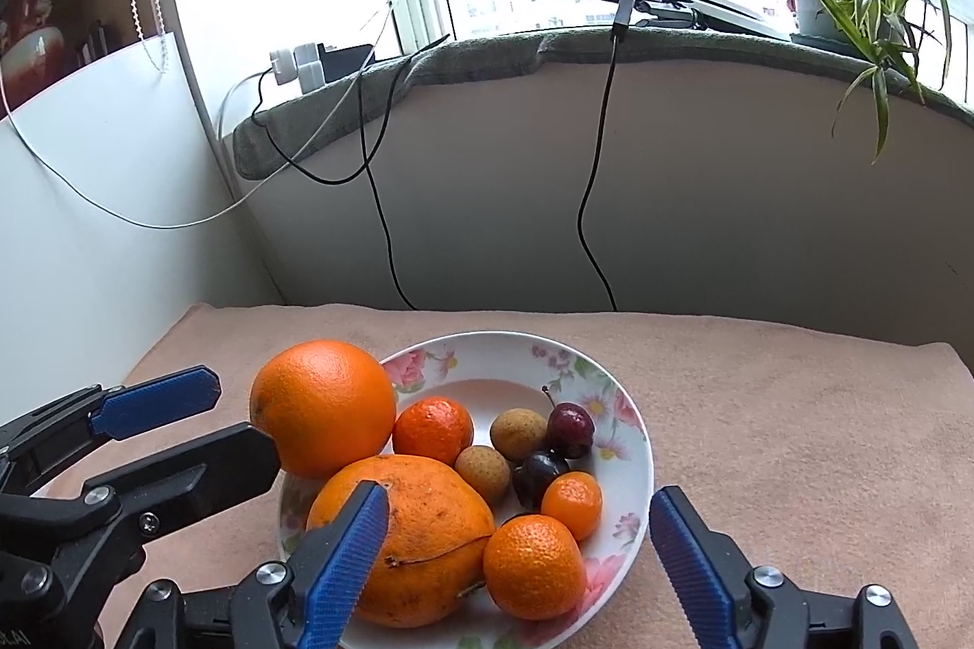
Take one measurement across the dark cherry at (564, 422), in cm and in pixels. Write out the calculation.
True size ≈ 2.0 cm
Opposite edges: (547, 423), (592, 421)
Apparent size = sqrt((592 - 547)^2 + (423 - 421)^2) = 45 px
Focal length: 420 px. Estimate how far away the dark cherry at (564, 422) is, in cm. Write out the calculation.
Distance from the camera = focal length * true size / apparent size = 420 * 2.0 / 45 = 18.7 cm
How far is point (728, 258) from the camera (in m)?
0.361
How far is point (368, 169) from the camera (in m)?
0.389
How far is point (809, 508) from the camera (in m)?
0.163
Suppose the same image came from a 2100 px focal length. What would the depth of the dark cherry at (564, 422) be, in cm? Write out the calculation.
Distance from the camera = focal length * true size / apparent size = 2100 * 2.0 / 45 = 93.3 cm
